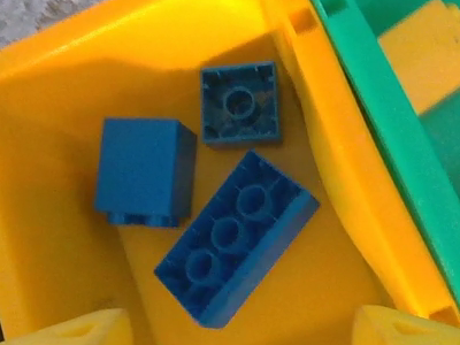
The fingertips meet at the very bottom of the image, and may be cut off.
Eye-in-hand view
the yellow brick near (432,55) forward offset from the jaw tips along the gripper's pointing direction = 0.094 metres
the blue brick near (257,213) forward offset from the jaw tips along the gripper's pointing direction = 0.062 metres
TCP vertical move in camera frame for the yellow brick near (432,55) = Up
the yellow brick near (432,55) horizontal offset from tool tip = Right by 0.069 metres
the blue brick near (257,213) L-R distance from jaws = Right by 0.006 metres
